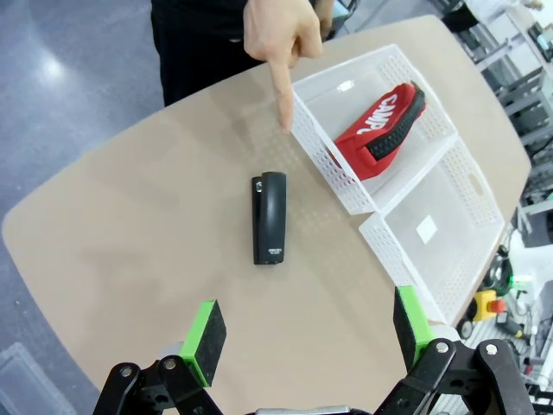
[request] Distance, pixel [404, 100] to pixel [212, 270]? Report lengths in centimetres. Tell me briefly.
[reply] Just about 39.5 cm.
[request] Is pixel [248, 331] in excess of 70 cm from the lens?
[reply] no
[request] what depth is pixel [425, 148] at
Report lengths in centimetres. Tell me briefly.
[reply] 54.7 cm or so.
[request] Estimate the distance between the camera and pixel [212, 270]. Report lengths in centimetres. Tell me briefly.
[reply] 38.4 cm, roughly.
[request] Tell which is farther away: pixel [9, 216] or pixel [219, 119]. Tell me briefly.
[reply] It's pixel [219, 119].
[request] How far from pixel [9, 216] is pixel [219, 119]? Report lengths in centimetres. Tell me briefly.
[reply] roughly 32.3 cm
[request] How far does the camera sit from pixel [367, 274]? Report lengths in centimetres. Tell me briefly.
[reply] I'd estimate 46.5 cm.
[request] camera to pixel [404, 100] distance pls
Report lengths in centimetres. Tell me briefly.
[reply] Looks like 46.5 cm.
